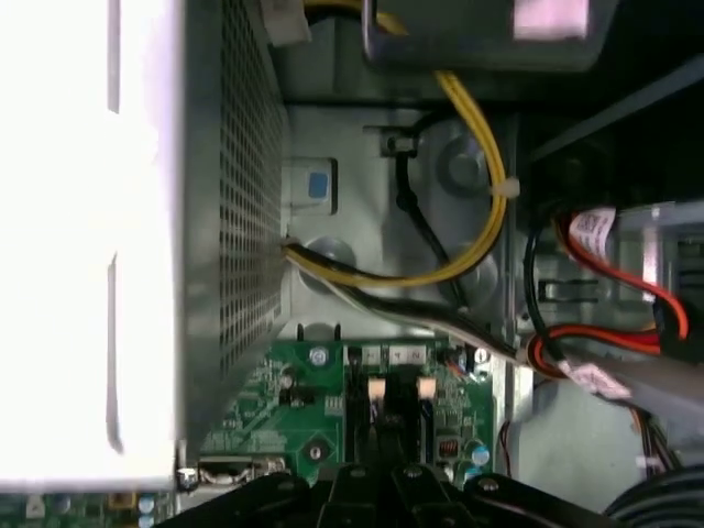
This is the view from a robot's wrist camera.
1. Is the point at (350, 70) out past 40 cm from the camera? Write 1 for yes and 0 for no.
0
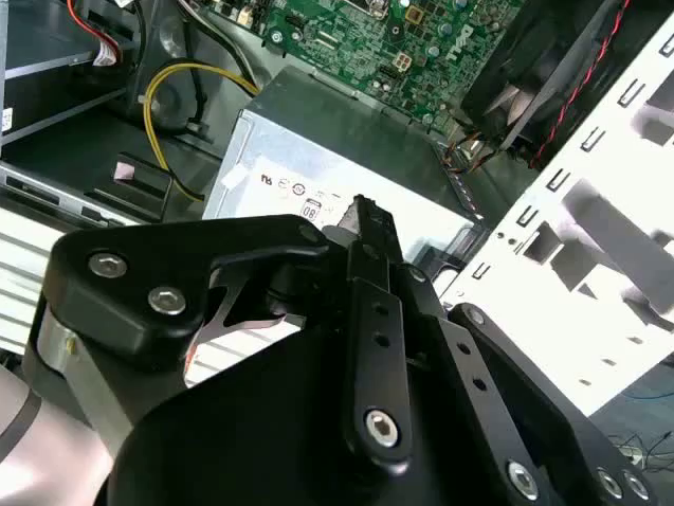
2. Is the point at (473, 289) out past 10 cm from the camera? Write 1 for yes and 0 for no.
1
